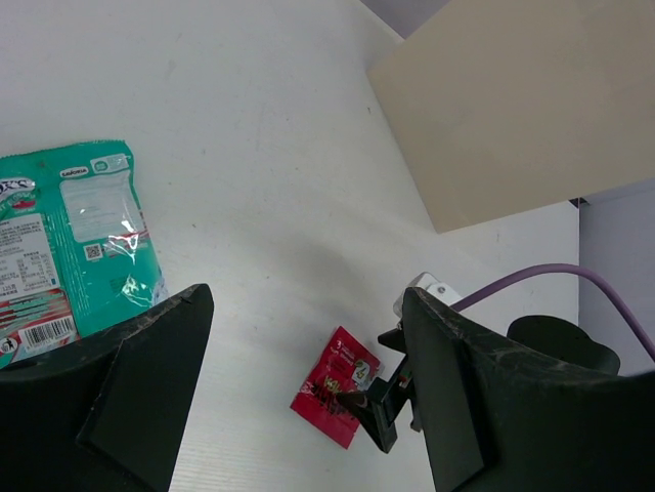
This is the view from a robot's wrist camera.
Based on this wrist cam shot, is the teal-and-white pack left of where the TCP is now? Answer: Yes.
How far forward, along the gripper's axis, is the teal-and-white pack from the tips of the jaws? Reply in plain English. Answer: Only counting the approach direction, the teal-and-white pack is forward of the fingertip plane by 10.6 cm.
